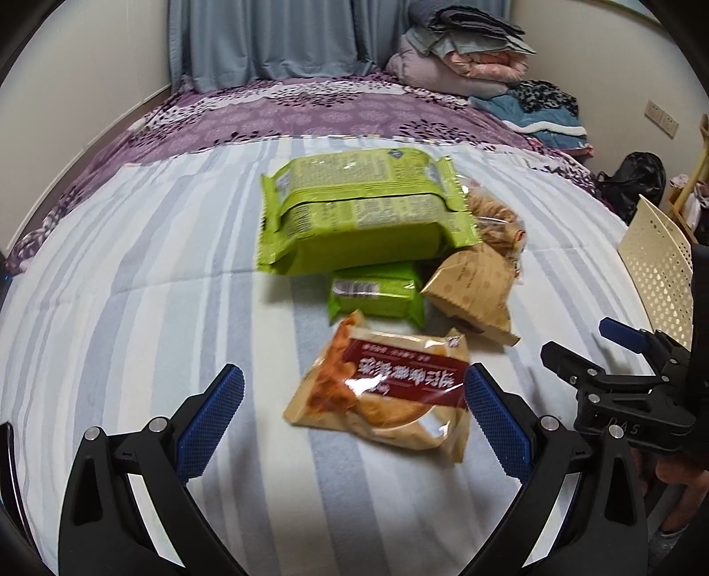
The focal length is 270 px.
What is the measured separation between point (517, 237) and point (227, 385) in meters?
0.221

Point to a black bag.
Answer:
[634, 177]

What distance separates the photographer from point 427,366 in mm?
132

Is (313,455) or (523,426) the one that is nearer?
(523,426)

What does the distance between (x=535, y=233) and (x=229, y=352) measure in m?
0.343

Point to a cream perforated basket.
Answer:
(660, 262)

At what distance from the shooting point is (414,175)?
6.47 inches

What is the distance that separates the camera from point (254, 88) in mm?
920

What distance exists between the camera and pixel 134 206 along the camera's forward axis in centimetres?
30.7

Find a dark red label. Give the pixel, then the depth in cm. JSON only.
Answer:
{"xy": [390, 390], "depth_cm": 12.9}

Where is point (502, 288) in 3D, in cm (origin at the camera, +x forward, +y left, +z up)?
(17.1, -10.6, 0.2)

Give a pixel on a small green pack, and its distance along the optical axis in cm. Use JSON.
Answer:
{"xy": [377, 295], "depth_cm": 17.8}

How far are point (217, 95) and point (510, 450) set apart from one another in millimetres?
1414

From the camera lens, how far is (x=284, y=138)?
22.11 inches

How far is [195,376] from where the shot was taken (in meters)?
0.157

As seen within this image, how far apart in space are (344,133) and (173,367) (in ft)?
2.115

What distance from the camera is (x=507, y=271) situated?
18.1 cm

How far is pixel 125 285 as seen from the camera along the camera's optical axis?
7.83 inches

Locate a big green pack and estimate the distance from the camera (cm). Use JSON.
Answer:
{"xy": [364, 213], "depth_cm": 15.7}

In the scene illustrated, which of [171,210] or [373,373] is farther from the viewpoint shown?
[171,210]

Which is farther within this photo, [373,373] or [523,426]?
[373,373]

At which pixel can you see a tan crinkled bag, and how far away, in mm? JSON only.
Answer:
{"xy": [474, 288], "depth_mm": 167}

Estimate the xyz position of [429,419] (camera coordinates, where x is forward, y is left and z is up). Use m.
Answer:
(0.122, -0.039, -0.064)
